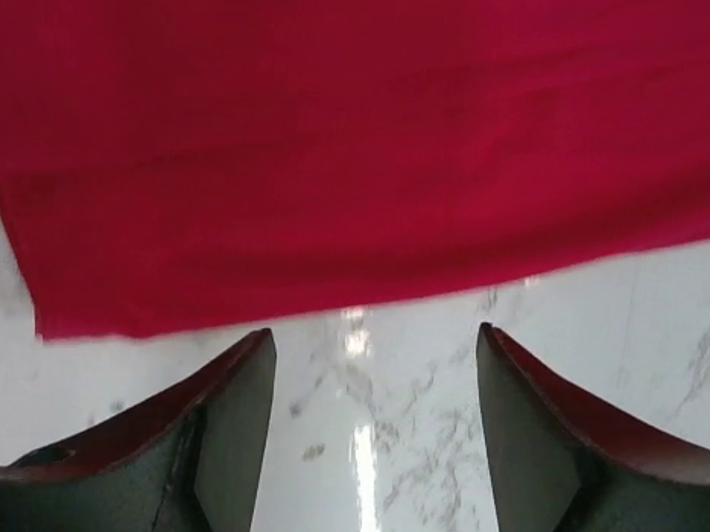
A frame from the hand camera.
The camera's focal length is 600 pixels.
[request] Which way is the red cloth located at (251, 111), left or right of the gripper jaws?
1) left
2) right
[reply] 1) left
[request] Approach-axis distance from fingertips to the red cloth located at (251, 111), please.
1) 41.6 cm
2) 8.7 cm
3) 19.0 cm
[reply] 2) 8.7 cm
